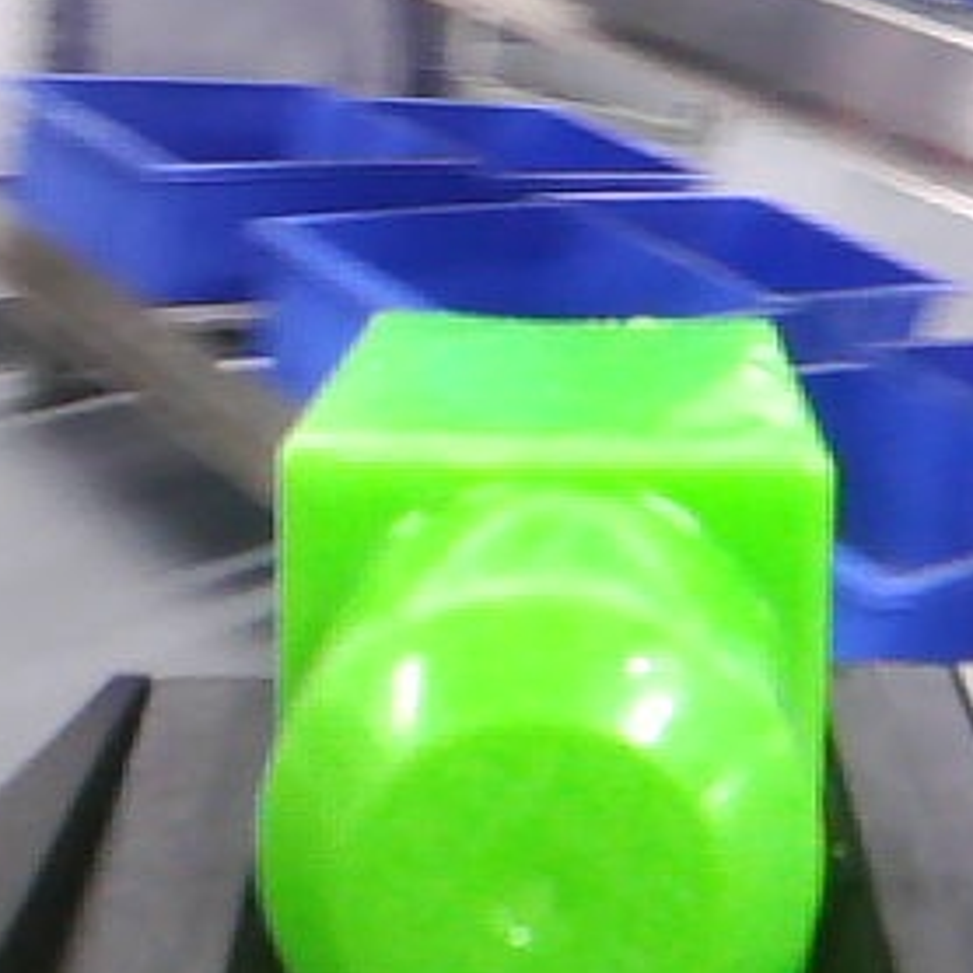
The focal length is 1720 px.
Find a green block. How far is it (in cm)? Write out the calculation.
Location: (551, 544)
Endpoints: (272, 757), (825, 769)
Apparent size = √((825 − 272)² + (769 − 757)²) = 553 px
Actual size ≈ 2.8 cm
Distance = focal length × actual size / apparent size = 1720 × 2.8 / 553 = 8.7 cm
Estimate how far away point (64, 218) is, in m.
1.82
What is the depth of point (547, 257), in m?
1.97
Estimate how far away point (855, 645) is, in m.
1.29
